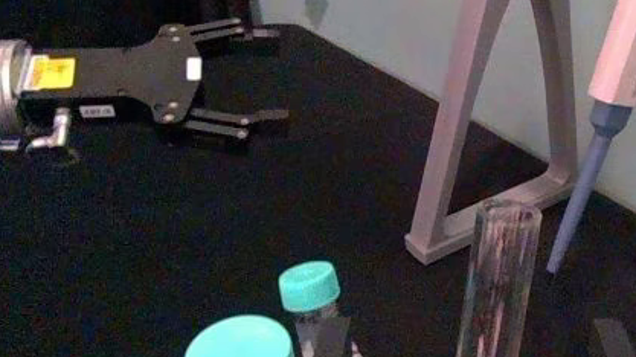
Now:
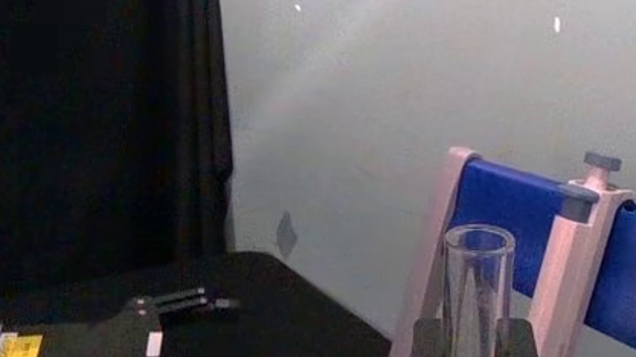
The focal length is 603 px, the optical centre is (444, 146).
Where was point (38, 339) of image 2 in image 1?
[72, 62]
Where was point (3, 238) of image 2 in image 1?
[24, 11]
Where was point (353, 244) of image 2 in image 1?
[389, 2]
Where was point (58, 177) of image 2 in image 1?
out of view
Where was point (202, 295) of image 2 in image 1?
[238, 25]
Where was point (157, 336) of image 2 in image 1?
[196, 61]
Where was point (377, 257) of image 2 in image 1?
[416, 12]
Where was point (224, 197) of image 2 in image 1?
out of view
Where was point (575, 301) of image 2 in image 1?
out of view
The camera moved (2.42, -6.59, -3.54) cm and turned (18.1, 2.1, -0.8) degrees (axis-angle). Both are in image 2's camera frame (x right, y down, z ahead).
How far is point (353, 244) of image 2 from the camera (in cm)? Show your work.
In image 1: (389, 2)
Lens distortion: small
With the camera's turn undone = (389, 2) rotated by (-18.1, -2.1, 0.8) degrees = (369, 194)
Shift in y = 194 - 244 = -50 px
Pixels from centre = 194 - 146 = 48 px
Depth = (focal length · move down - pixels from centre · move ahead) / shift = (603 · (-6.59) - 48 · (-3.54)) / (-50) = (-3973.77 - (-169.92)) / (-50) = -3803.85 / (-50) = 76.1 cm
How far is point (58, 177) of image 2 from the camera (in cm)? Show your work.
In image 1: out of view, so can't triangulate
Depth ≈ 88.2 cm
